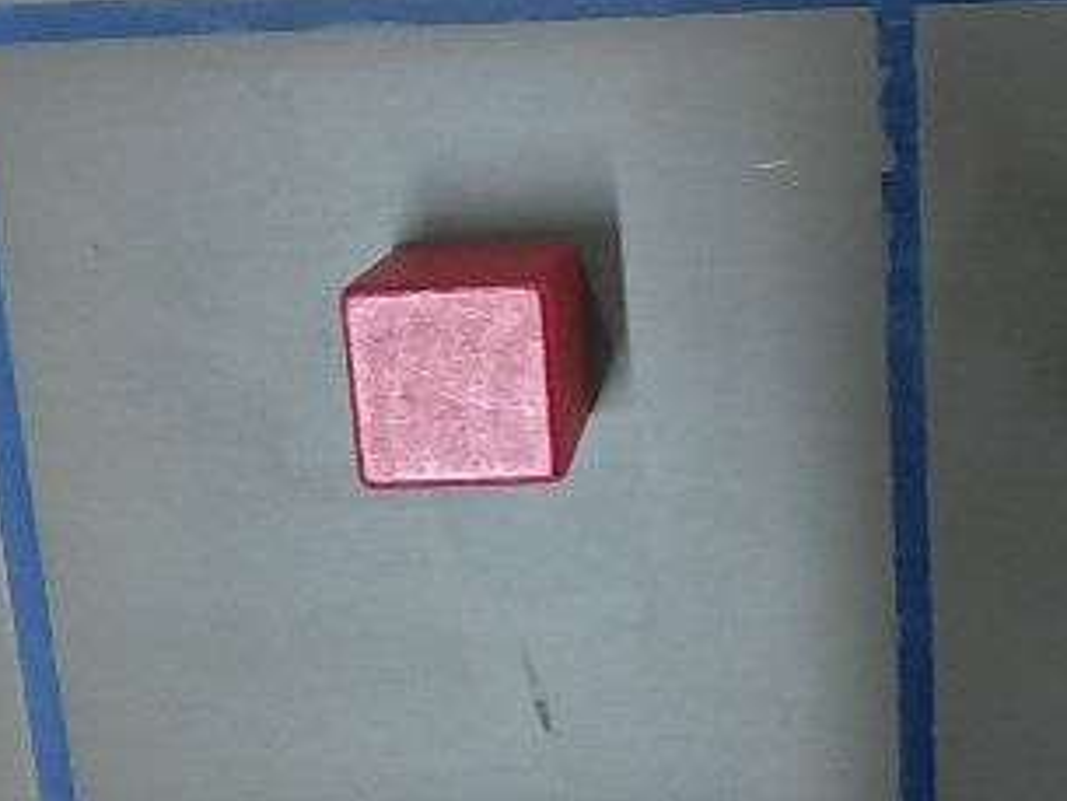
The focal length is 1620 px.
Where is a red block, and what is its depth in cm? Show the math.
Location: (467, 334)
Edge pixels: (352, 369), (590, 360)
Size in the image = √((590 - 352)² + (369 - 360)²) = 238 px
Real size ≈ 5.9 cm
Depth = focal length · real size / size in the image = 1620 · 5.9 / 238 = 40.2 cm
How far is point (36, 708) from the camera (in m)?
0.450
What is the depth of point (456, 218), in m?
0.418
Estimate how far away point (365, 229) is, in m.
0.420
